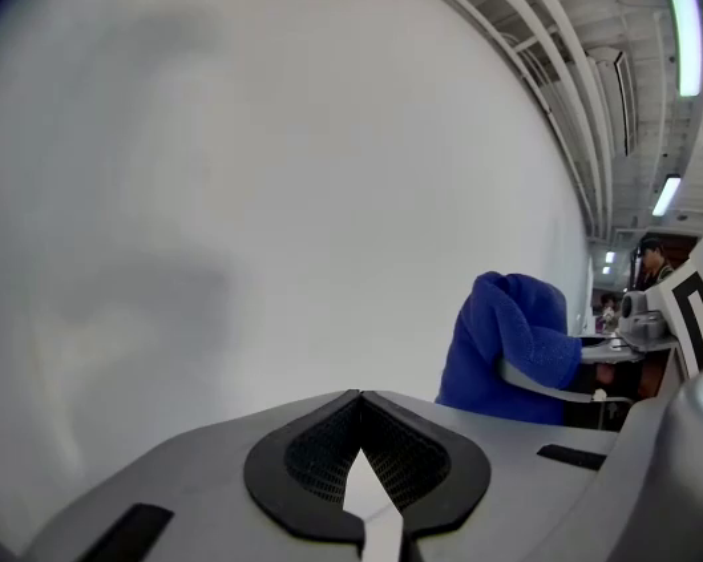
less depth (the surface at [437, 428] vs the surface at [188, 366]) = The surface at [437, 428].
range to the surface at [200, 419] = 25.1 centimetres.
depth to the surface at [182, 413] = 24.0 centimetres.
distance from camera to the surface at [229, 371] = 26.9 centimetres.
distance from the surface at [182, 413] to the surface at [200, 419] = 3.2 centimetres.
